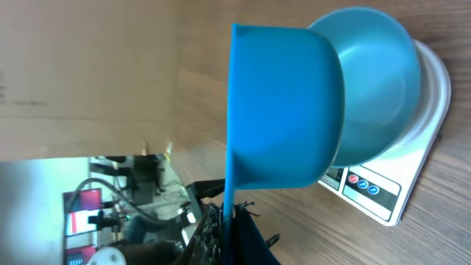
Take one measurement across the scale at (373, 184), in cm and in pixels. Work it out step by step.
Actual size ≈ 18.8 cm
Edges: (356, 206), (447, 73)
Size in pixels = √((447 - 356)² + (206 - 73)²) = 161 px
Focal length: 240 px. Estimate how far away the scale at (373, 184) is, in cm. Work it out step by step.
Distance = focal length · actual size / size in pixels = 240 · 18.8 / 161 = 28.0 cm
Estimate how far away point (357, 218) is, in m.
0.340
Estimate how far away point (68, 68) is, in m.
0.768
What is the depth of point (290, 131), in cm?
8.9
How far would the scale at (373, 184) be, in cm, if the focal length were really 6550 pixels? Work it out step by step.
Distance = focal length · actual size / size in pixels = 6550 · 18.8 / 161 = 764.8 cm
